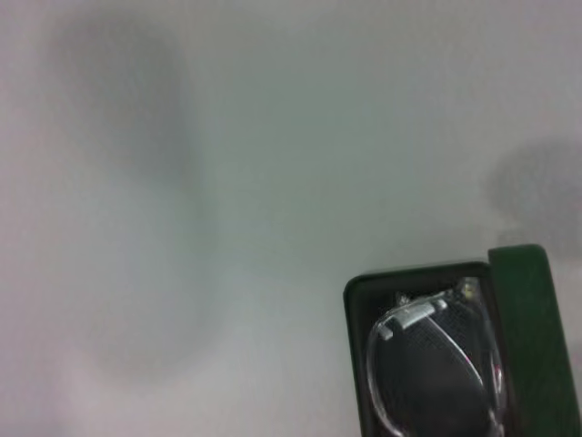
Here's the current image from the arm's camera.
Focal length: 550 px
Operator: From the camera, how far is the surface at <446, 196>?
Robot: Looks like 251 mm.
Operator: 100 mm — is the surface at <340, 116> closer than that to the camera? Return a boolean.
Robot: false
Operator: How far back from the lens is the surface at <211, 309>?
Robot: The surface at <211, 309> sits about 248 mm away.
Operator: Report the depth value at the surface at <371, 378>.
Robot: Looks like 231 mm.
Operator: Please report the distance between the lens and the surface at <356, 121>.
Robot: That's 260 mm.
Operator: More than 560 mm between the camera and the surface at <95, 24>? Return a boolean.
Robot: false
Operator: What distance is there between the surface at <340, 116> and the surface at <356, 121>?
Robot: About 8 mm apart.
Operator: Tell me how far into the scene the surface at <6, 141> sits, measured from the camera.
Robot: Maybe 268 mm.
